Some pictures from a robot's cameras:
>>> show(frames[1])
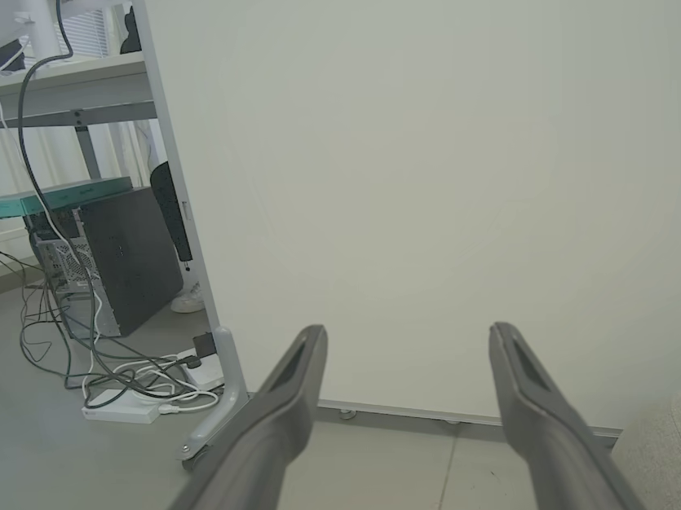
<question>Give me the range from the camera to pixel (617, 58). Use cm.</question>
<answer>46cm</answer>
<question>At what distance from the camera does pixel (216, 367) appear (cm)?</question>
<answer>113cm</answer>
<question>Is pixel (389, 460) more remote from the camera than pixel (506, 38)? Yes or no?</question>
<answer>Yes</answer>
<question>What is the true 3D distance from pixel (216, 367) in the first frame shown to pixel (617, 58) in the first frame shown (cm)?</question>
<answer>110cm</answer>
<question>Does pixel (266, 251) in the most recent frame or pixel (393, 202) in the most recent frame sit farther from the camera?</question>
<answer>Pixel (266, 251) in the most recent frame</answer>
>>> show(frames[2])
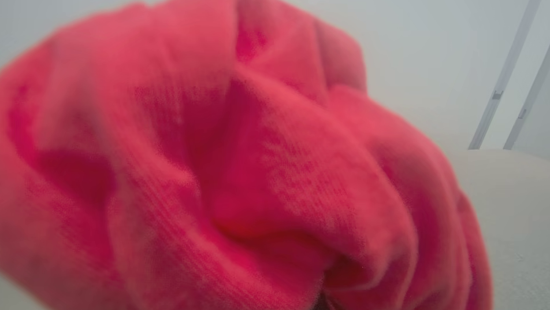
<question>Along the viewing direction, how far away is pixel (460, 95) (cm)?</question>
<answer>101cm</answer>
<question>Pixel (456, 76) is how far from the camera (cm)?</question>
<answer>97cm</answer>
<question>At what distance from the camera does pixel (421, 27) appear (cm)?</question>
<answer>86cm</answer>
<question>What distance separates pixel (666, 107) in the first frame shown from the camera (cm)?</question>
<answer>46cm</answer>
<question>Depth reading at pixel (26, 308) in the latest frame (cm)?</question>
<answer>55cm</answer>
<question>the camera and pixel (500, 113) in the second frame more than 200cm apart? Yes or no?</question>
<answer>No</answer>
